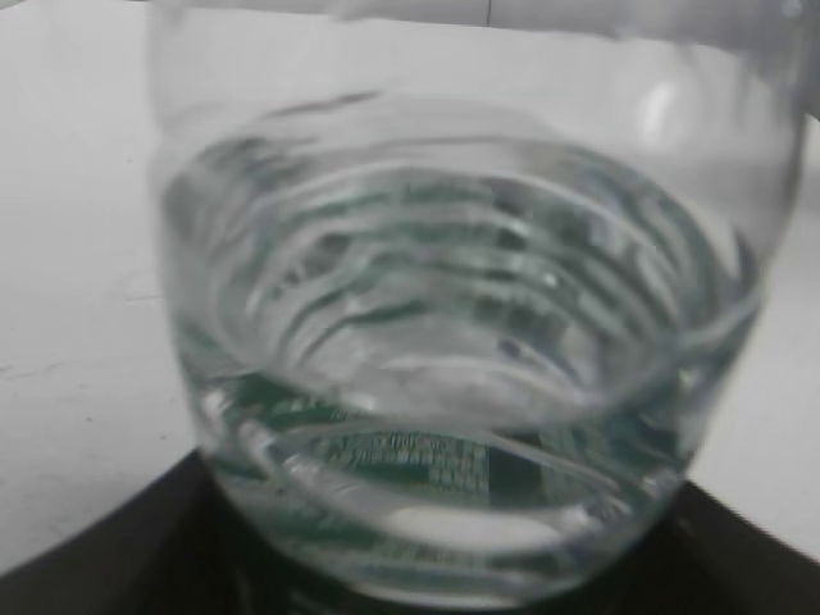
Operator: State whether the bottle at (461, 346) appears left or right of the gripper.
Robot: right
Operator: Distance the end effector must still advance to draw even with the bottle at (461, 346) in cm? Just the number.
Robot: 7
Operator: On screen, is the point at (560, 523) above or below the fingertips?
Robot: below
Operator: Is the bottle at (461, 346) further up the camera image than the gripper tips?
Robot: yes
